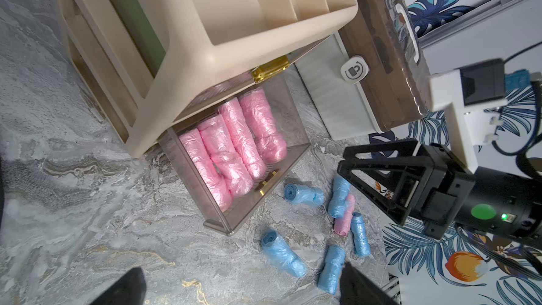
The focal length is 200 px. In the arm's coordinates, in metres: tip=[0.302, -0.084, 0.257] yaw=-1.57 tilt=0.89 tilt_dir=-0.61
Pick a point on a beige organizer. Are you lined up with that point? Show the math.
Beige organizer: pixel (174, 29)
Spot straight below the gripper: (144, 234)
Offset right in the picture ≈ -0.040 m (measured in the arm's xy plane; from this camera angle, the point appears right of the landing spot)
Offset up in the picture ≈ 0.105 m
Picture right, in the arm's axes = (cos(yaw), sin(yaw)) = (cos(-1.57), sin(-1.57)) = (0.001, -1.000)
Picture up, in the arm's axes = (-sin(yaw), cos(yaw)) = (1.000, 0.001)
Move = offset right * picture right + offset up * picture up = -0.040 * (0.001, -1.000) + 0.105 * (1.000, 0.001) = (0.105, 0.040) m
New position = tip + move = (0.302, -0.084) + (0.105, 0.040) = (0.407, -0.044) m
Length of the move = sqrt(0.105^2 + 0.040^2) = 0.112 m
Lined up (within 0.02 m)? 0.112 >= 0.02, so no
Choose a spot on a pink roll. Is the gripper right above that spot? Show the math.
Pink roll: pixel (190, 139)
Spot straight below the gripper: (144, 234)
Offset right in the picture ≈ 0.020 m
Offset up in the picture ≈ 0.107 m
Picture right, in the arm's axes = (cos(yaw), sin(yaw)) = (cos(-1.57), sin(-1.57)) = (0.001, -1.000)
Picture up, in the arm's axes = (-sin(yaw), cos(yaw)) = (1.000, 0.001)
Move = offset right * picture right + offset up * picture up = 0.020 * (0.001, -1.000) + 0.107 * (1.000, 0.001) = (0.107, -0.020) m
New position = tip + move = (0.302, -0.084) + (0.107, -0.020) = (0.409, -0.104) m
Length of the move = sqrt(0.107^2 + (-0.020)^2) = 0.109 m
Lined up (within 0.02 m)? 0.109 >= 0.02, so no
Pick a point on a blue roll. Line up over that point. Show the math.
Blue roll: pixel (278, 251)
Spot straight below the gripper: (144, 234)
Offset right in the picture ≈ 0.226 m
Offset up in the picture ≈ -0.038 m
Picture right, in the arm's axes = (cos(yaw), sin(yaw)) = (cos(-1.57), sin(-1.57)) = (0.001, -1.000)
Picture up, in the arm's axes = (-sin(yaw), cos(yaw)) = (1.000, 0.001)
Move = offset right * picture right + offset up * picture up = 0.226 * (0.001, -1.000) + (-0.038) * (1.000, 0.001) = (-0.038, -0.226) m
New position = tip + move = (0.302, -0.084) + (-0.038, -0.226) = (0.264, -0.310) m
Length of the move = sqrt((-0.038)^2 + (-0.226)^2) = 0.229 m
Lined up to begin with (within 0.02 m)? 0.229 >= 0.02, so no
